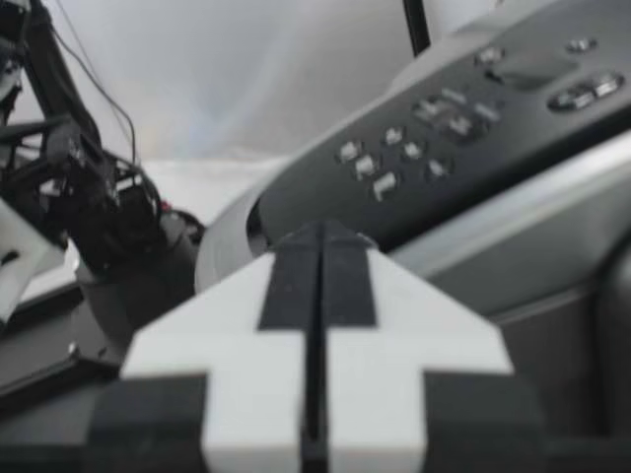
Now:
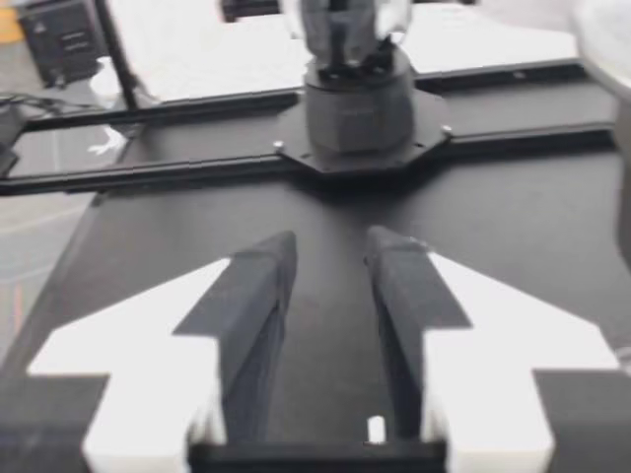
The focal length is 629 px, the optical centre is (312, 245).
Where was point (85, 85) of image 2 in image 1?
out of view
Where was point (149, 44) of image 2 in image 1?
out of view
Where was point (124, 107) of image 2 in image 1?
out of view
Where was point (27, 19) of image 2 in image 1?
out of view
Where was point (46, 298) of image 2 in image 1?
out of view
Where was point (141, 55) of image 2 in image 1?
out of view
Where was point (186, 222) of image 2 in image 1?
out of view
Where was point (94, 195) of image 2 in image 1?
out of view
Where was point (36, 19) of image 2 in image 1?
out of view
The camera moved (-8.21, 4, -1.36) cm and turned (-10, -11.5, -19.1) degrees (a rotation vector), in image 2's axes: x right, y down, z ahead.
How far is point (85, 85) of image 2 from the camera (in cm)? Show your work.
In image 1: out of view, so can't triangulate
Estimated depth ~ 296.2 cm
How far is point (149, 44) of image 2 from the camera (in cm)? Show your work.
In image 1: out of view, so can't triangulate
Estimated depth ~ 86.2 cm
